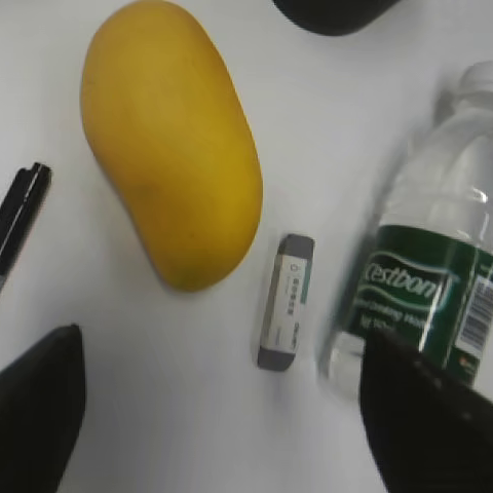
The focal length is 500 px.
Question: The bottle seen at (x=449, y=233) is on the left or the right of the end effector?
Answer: right

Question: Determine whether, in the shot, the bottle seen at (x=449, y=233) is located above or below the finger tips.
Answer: above

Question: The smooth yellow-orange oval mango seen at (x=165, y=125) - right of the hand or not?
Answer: no

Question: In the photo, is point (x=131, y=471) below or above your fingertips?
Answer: below

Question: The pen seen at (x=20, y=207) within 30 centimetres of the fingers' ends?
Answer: yes

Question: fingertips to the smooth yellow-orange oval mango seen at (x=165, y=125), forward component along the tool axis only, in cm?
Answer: approx. 8.7 centimetres

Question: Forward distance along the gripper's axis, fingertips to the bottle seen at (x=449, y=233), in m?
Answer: approx. 0.098 metres

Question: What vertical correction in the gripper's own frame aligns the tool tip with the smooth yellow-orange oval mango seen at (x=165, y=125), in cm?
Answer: up by 4.1 centimetres

